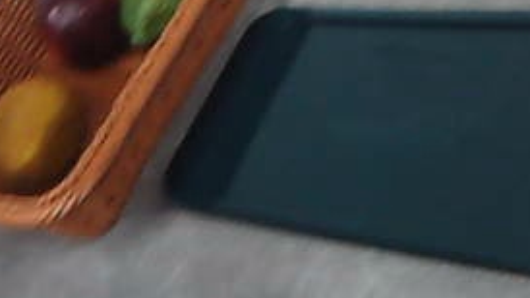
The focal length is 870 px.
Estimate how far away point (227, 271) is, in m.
0.454
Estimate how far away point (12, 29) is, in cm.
62.5
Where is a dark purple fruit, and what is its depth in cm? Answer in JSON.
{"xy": [76, 6], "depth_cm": 56.7}
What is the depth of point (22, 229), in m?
0.539
